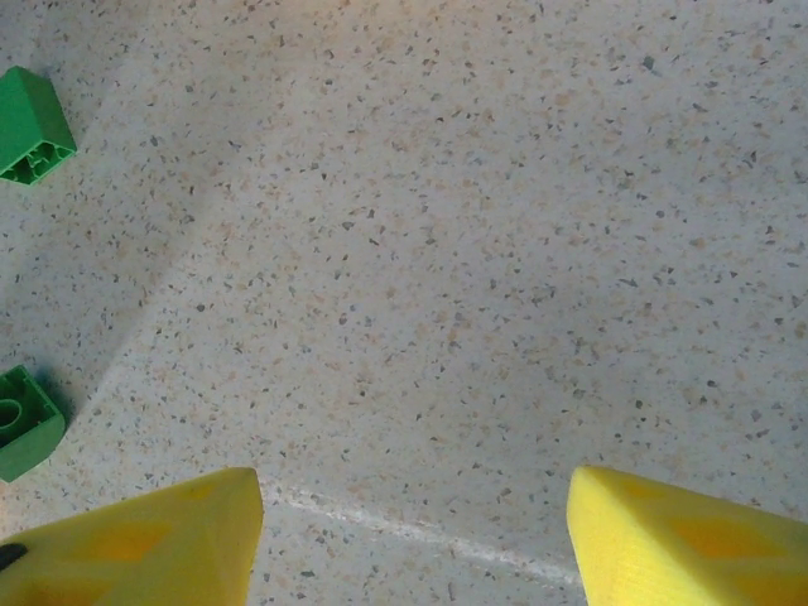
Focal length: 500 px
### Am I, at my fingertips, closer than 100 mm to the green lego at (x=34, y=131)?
nope

